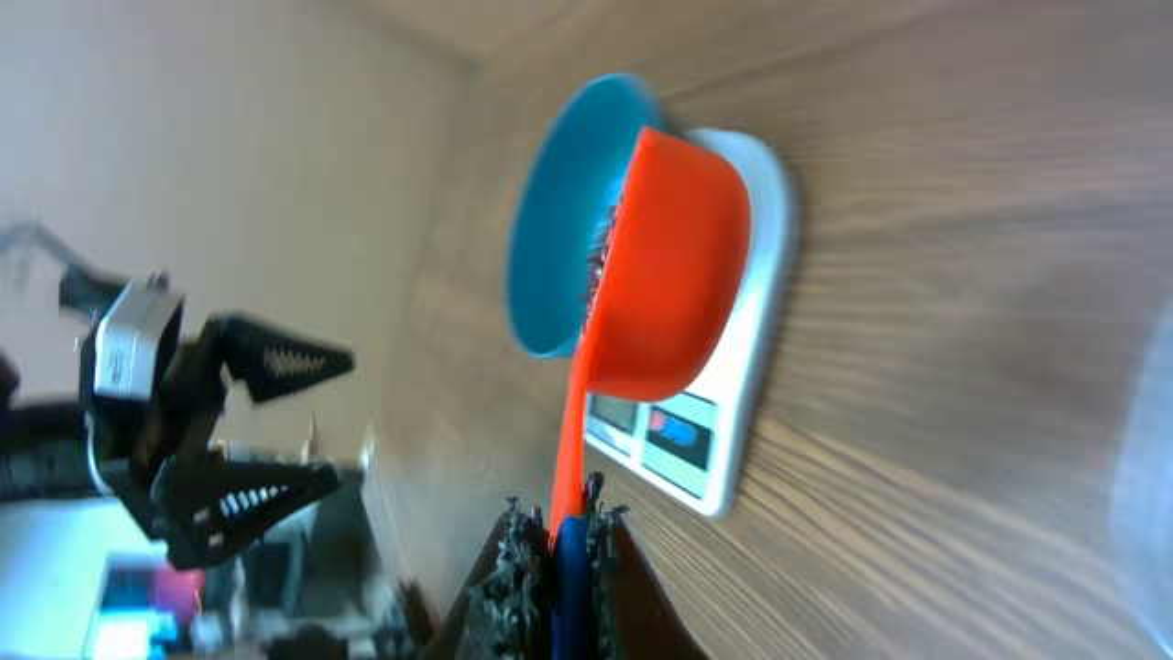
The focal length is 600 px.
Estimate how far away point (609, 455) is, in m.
0.436
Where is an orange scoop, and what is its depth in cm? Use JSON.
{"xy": [673, 264], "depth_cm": 13.6}
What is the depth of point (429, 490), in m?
0.767
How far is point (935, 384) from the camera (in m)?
0.247
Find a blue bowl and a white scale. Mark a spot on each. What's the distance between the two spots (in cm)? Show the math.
Blue bowl: pixel (583, 156), depth ~ 40.7 cm
White scale: pixel (679, 439), depth ~ 35.0 cm
Offset in the image plane ~ 19.1 cm
Depth offset = 40.7 - 35.0 = 5.7 cm
Straight-line distance = sqrt(offset in the image plane**2 + depth offset**2) = sqrt(19.1**2 + 5.7**2) = 19.9 cm
